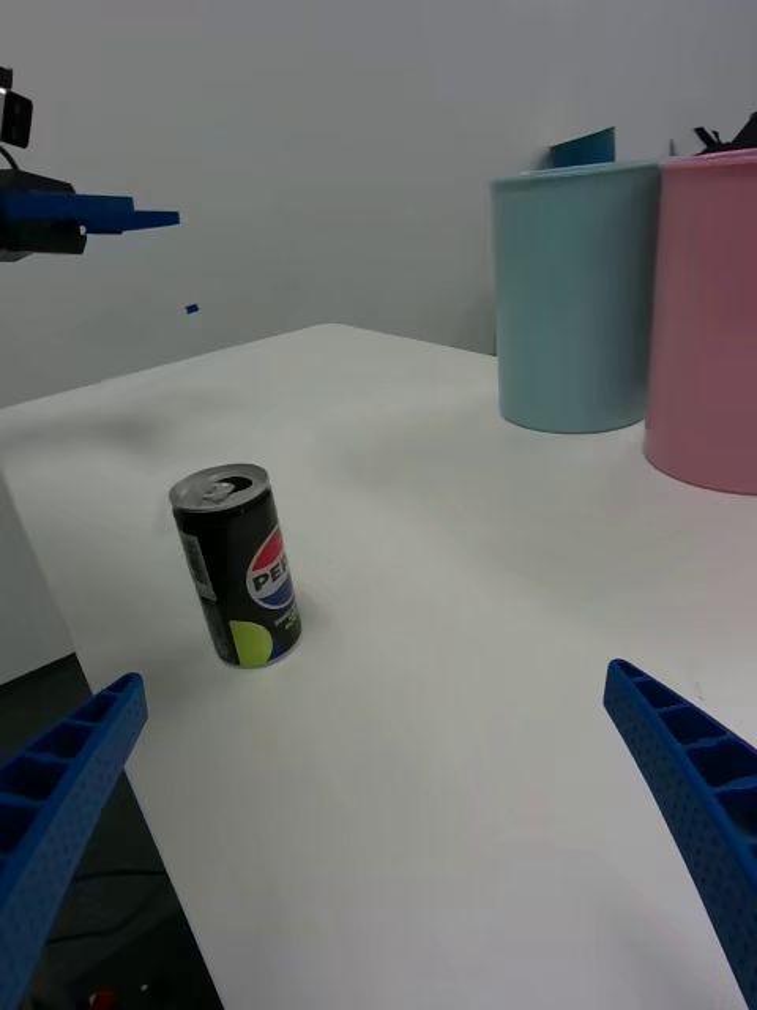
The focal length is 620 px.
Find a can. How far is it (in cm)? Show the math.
Pixel: (240, 567)
Opposite edges: (213, 467), (263, 666)
Span in pixels = √((263 − 213)² + (666 − 467)²) = 205 px
Real span ≈ 11.4 cm
Distance from the camera = focal length × real span / span in pixels = 620 × 11.4 / 205 = 34.5 cm
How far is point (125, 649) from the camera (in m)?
0.37
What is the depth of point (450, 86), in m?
1.67
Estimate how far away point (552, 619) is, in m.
0.36
